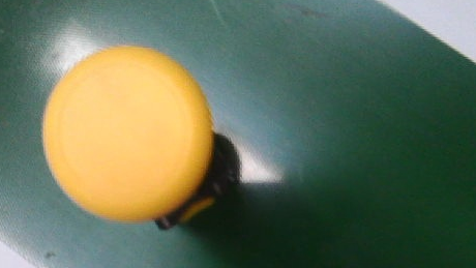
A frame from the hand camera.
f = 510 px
<question>What is the depth value of the yellow button at (129, 136)?
A: 92 mm
B: 43 mm</question>
<answer>A</answer>
<question>how wide would u say the yellow button at (129, 136) is
A: 31 mm
B: 7 mm
C: 14 mm</question>
<answer>A</answer>
